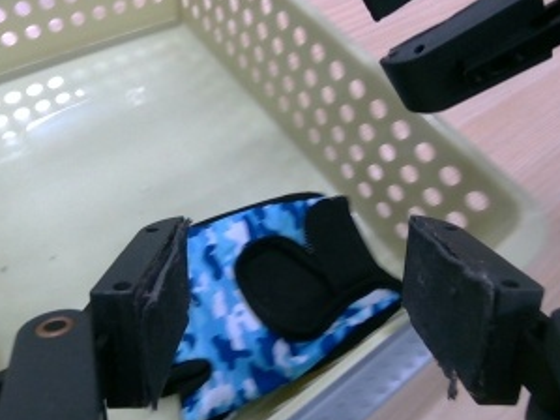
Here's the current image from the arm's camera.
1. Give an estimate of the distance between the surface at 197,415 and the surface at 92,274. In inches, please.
3.6
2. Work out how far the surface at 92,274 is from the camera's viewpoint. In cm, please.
20.2
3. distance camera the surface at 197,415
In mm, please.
155
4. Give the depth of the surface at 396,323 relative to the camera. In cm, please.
12.3
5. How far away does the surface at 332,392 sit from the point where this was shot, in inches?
4.4
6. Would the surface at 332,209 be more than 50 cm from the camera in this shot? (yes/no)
No
